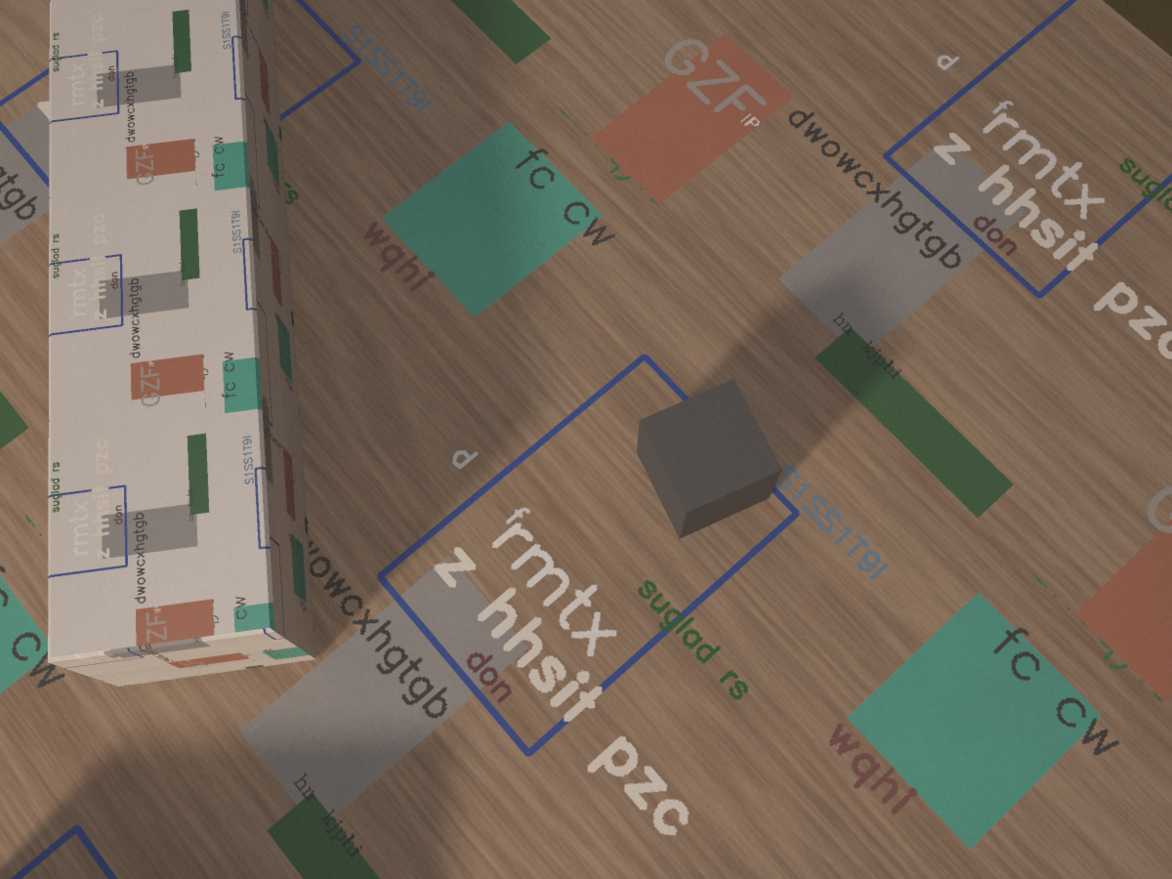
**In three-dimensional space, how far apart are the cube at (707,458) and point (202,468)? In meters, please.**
0.114m

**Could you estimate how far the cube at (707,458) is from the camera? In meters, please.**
0.288m

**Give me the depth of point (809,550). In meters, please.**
0.307m

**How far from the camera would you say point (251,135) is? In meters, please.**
0.304m

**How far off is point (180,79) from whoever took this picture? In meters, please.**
0.303m

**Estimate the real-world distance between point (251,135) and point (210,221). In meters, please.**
0.028m

